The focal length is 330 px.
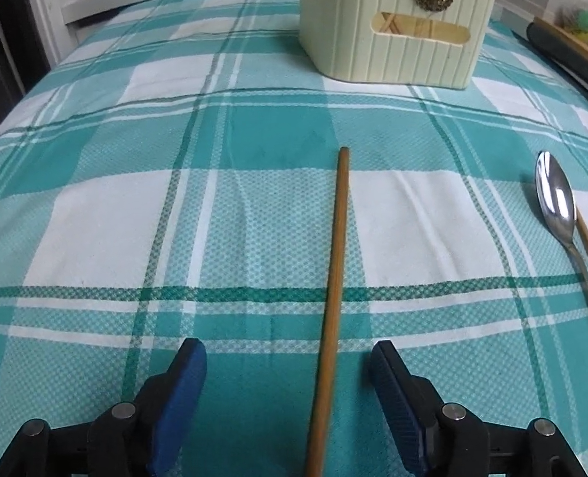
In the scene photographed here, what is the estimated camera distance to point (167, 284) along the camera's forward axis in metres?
0.133

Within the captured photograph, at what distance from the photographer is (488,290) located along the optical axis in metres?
0.134

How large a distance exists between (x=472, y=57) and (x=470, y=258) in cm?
21.4

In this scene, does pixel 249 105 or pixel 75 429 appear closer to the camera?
pixel 75 429

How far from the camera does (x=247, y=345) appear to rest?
4.67 inches

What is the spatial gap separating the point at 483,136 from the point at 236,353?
9.09 inches

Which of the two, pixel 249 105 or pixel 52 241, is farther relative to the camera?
pixel 249 105

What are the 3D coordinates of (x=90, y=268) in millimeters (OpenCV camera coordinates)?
(-98, 13, 136)

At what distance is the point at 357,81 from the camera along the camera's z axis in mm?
249

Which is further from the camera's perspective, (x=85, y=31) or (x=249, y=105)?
(x=85, y=31)

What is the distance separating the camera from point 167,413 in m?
0.070

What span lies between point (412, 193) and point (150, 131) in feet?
0.564

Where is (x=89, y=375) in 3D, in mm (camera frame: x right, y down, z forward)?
(-82, 54, 105)

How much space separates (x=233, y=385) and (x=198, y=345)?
0.020 metres

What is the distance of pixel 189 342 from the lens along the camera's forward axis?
105mm

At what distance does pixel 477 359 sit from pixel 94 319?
6.46 inches

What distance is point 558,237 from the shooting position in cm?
15.7

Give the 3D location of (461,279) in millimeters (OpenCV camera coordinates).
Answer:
(78, 18, 138)

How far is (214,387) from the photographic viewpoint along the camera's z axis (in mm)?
108

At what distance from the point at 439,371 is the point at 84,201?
20.0 cm

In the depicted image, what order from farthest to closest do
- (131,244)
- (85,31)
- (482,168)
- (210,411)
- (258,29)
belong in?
1. (85,31)
2. (258,29)
3. (482,168)
4. (131,244)
5. (210,411)

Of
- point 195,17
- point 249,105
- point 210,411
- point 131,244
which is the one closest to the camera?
point 210,411

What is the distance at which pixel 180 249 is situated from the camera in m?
0.144
